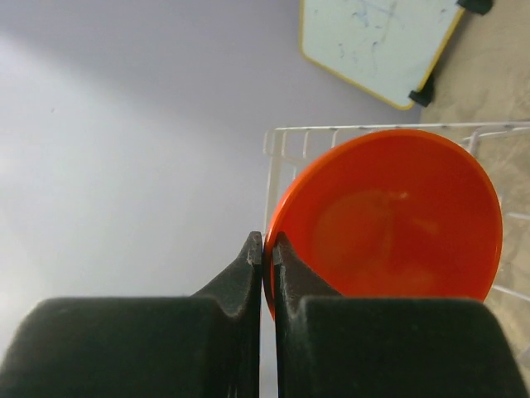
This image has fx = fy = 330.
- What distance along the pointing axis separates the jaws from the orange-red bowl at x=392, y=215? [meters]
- About 0.018 meters, forward only.
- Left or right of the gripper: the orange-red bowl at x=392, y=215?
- Going by the photo, right.
